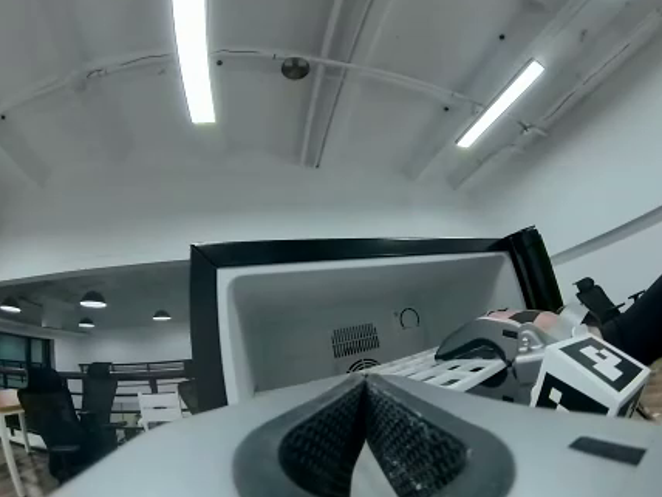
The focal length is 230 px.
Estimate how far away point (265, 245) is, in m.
0.188
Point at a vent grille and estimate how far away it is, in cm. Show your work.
Position in the image: (350, 339)
Edge pixels: (333, 344), (377, 335)
Span in the image = sqrt((377 - 333)^2 + (344 - 335)^2) = 45 px
True span ≈ 8.2 cm
Distance = focal length * true span / span in the image = 230 * 8.2 / 45 = 41.9 cm
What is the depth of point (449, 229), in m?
3.708
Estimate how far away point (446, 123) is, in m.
2.738
